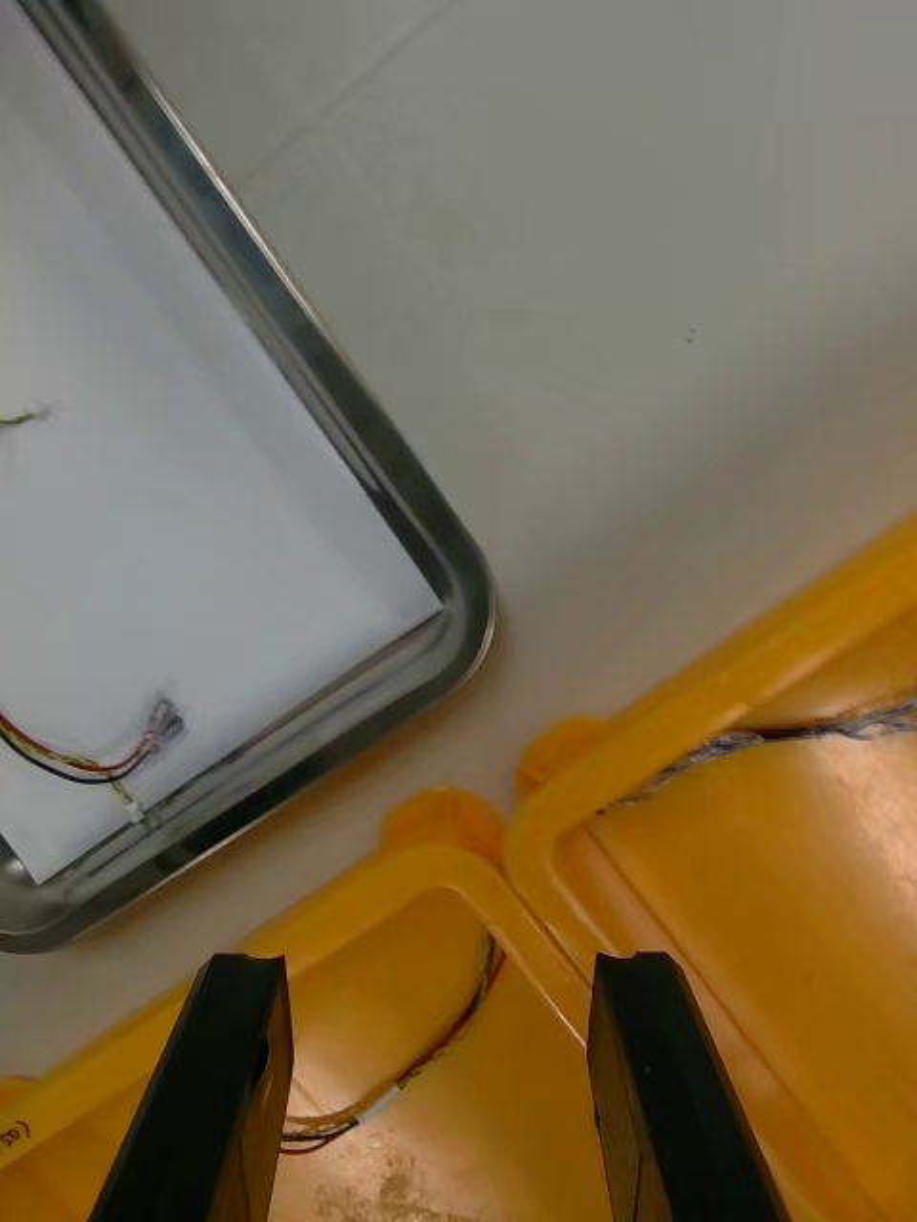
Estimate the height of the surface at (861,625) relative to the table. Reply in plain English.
It's 2.6 inches up.

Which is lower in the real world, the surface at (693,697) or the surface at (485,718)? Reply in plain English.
It's the surface at (485,718).

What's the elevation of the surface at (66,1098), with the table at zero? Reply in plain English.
It's 2.6 inches up.

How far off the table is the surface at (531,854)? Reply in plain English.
It's 2.7 inches up.

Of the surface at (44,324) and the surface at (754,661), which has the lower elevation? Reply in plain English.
It's the surface at (44,324).

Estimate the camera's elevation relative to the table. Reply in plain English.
The camera is at 11.3 inches.

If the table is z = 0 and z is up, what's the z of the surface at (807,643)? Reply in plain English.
Its height is 2.6 inches.

